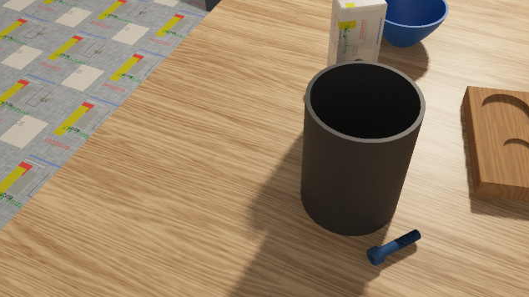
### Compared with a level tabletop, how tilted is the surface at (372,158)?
90 deg

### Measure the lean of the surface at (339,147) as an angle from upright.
0 deg

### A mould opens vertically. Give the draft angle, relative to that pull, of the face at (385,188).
0 deg

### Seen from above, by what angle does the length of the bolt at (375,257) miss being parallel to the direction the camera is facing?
65 deg

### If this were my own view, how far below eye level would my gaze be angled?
49 deg

